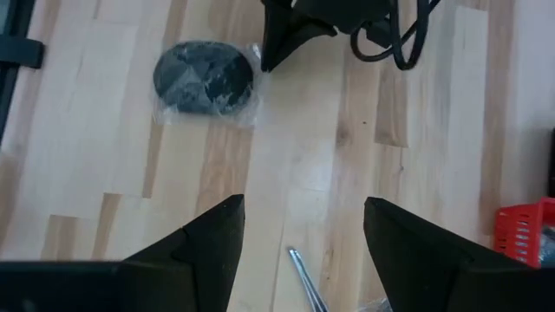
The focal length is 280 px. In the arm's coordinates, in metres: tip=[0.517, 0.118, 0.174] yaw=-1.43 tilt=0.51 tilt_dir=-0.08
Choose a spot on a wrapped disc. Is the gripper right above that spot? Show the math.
Wrapped disc: pixel (205, 80)
Going straight down, the gripper lands at: (267, 199)
Gap right in the image ≈ -0.063 m
Gap up in the image ≈ 0.116 m
Image right, in the arm's axes = (cos(yaw), sin(yaw)) = (cos(-1.43), sin(-1.43)) = (0.140, -0.990)
Image up, in the arm's axes = (-sin(yaw), cos(yaw)) = (0.990, 0.140)
Move = gap right × image right + gap up × image up = -0.063 × (0.140, -0.990) + 0.116 × (0.990, 0.140) = (0.106, 0.079) m
Goal = tip + move = (0.517, 0.118) + (0.106, 0.079) = (0.623, 0.197) m
Length of the move = √(0.106² + 0.079²) = 0.132 m
Lined up (within 0.02 m)? 0.132 ≥ 0.02, so no
